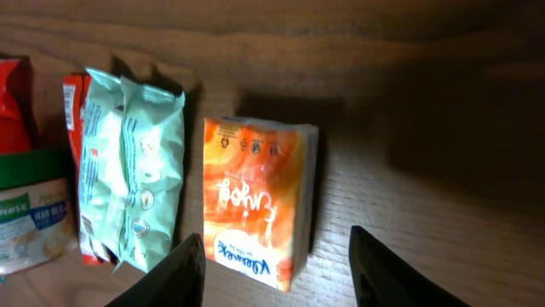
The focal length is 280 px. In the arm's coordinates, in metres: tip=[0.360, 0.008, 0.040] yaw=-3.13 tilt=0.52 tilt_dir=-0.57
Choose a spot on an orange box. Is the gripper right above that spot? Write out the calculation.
Orange box: at (260, 152)
Where the gripper would land: (291, 230)
Gap right in the picture ≈ -0.014 m
Gap up in the picture ≈ 0.031 m
Picture right, in the arm's axes = (cos(yaw), sin(yaw)) = (cos(-3.13), sin(-3.13)) = (-1.000, -0.012)
Picture up, in the arm's axes = (-sin(yaw), cos(yaw)) = (0.012, -1.000)
Move = gap right * picture right + gap up * picture up = -0.014 * (-1.000, -0.012) + 0.031 * (0.012, -1.000) = (0.014, -0.031) m
Goal = tip + move = (0.360, 0.008) + (0.014, -0.031) = (0.374, -0.023) m
Length of the move = sqrt(0.014^2 + (-0.031)^2) = 0.034 m
Lined up (within 0.02 m)? 0.034 >= 0.02, so no
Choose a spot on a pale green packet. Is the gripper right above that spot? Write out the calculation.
Pale green packet: at (131, 182)
Where the gripper would land: (291, 230)
Gap right in the picture ≈ -0.112 m
Gap up in the picture ≈ 0.003 m
Picture right, in the arm's axes = (cos(yaw), sin(yaw)) = (cos(-3.13), sin(-3.13)) = (-1.000, -0.012)
Picture up, in the arm's axes = (-sin(yaw), cos(yaw)) = (0.012, -1.000)
Move = gap right * picture right + gap up * picture up = -0.112 * (-1.000, -0.012) + 0.003 * (0.012, -1.000) = (0.112, -0.002) m
Goal = tip + move = (0.360, 0.008) + (0.112, -0.002) = (0.472, 0.006) m
Length of the move = sqrt(0.112^2 + (-0.002)^2) = 0.112 m
Lined up (within 0.02 m)? 0.112 >= 0.02, so no
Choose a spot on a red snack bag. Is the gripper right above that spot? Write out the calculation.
Red snack bag: at (14, 140)
Where the gripper would land: (291, 230)
Gap right in the picture ≈ -0.267 m
Gap up in the picture ≈ 0.021 m
Picture right, in the arm's axes = (cos(yaw), sin(yaw)) = (cos(-3.13), sin(-3.13)) = (-1.000, -0.012)
Picture up, in the arm's axes = (-sin(yaw), cos(yaw)) = (0.012, -1.000)
Move = gap right * picture right + gap up * picture up = -0.267 * (-1.000, -0.012) + 0.021 * (0.012, -1.000) = (0.267, -0.018) m
Goal = tip + move = (0.360, 0.008) + (0.267, -0.018) = (0.627, -0.010) m
Length of the move = sqrt(0.267^2 + (-0.018)^2) = 0.268 m
Lined up (within 0.02 m)? 0.268 >= 0.02, so no
